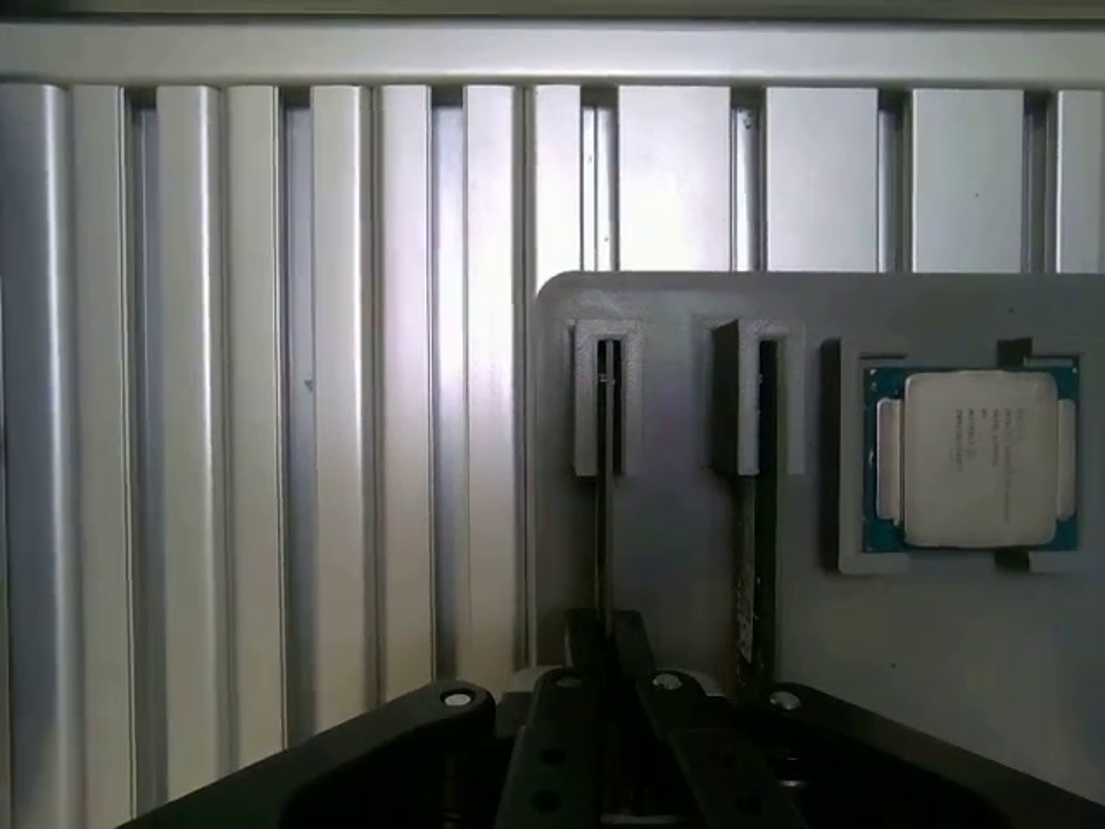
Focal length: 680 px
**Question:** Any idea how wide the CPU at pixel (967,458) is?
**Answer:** 5.1 cm

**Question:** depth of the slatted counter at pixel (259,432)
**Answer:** 17.8 cm

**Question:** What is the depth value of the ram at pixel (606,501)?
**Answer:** 16.0 cm

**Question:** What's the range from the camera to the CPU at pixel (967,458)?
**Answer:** 16.0 cm

